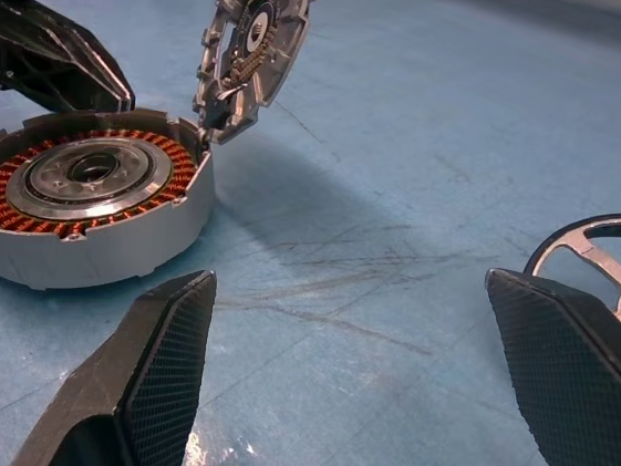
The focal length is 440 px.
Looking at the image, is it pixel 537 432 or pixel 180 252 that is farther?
pixel 180 252

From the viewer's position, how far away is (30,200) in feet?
0.515

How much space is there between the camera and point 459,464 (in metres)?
0.126

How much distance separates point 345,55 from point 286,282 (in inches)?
10.06

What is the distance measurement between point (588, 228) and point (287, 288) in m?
0.114

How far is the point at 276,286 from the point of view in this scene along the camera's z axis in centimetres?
17.2

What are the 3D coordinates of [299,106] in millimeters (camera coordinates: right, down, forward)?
(-7, -83, 286)

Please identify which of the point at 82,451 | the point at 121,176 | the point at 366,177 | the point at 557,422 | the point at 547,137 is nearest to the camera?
the point at 82,451

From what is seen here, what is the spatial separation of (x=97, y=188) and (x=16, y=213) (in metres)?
0.028

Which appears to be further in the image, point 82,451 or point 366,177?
point 366,177

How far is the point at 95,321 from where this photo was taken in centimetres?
15.5

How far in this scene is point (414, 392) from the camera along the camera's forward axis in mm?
142

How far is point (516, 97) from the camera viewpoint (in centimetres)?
32.2

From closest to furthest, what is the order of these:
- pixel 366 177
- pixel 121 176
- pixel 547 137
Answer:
pixel 121 176
pixel 366 177
pixel 547 137

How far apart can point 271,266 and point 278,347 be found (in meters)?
0.038

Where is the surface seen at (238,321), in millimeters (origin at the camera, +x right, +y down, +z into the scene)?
(-26, 32, 159)

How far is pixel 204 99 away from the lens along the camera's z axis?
0.639ft

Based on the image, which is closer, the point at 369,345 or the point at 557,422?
the point at 557,422

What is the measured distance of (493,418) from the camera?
137 millimetres

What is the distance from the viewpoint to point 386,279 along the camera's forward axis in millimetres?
178

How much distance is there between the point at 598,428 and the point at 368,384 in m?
0.083

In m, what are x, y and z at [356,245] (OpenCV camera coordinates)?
(0.020, 0.005, 0.191)
